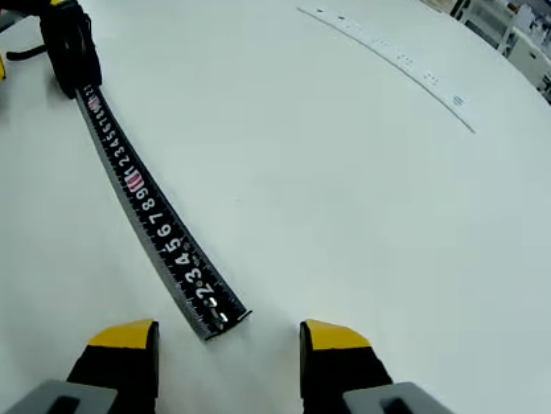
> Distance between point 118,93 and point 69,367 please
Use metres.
~0.22 m
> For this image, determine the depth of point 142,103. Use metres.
The depth is 0.20 m.
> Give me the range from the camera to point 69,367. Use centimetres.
It's about 10 cm away.
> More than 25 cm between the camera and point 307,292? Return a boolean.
false
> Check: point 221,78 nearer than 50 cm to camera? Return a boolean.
true
